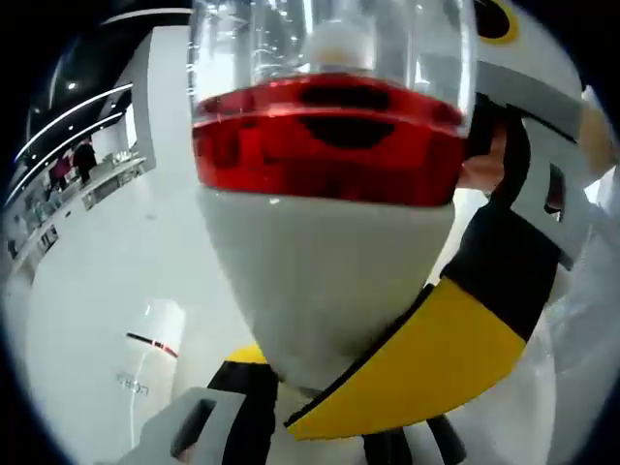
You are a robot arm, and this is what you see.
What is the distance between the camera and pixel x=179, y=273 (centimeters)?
17.1
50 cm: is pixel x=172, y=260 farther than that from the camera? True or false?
False.
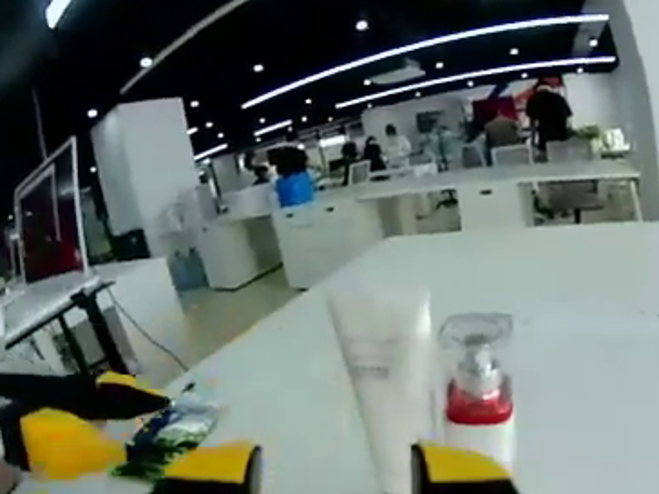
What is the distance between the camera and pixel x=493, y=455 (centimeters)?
16.2
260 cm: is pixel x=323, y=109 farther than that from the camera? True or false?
True.
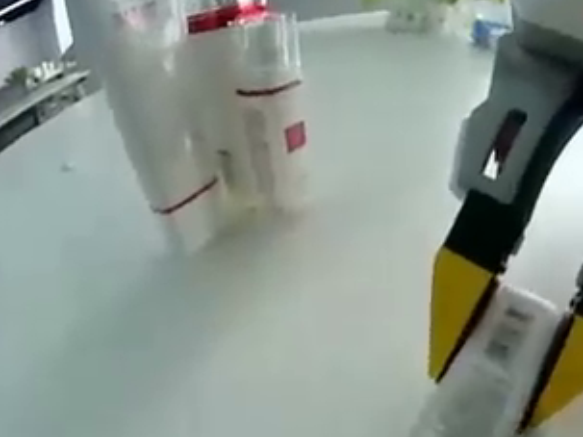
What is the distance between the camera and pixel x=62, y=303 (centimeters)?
23.7
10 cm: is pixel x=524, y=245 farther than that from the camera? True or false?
True.
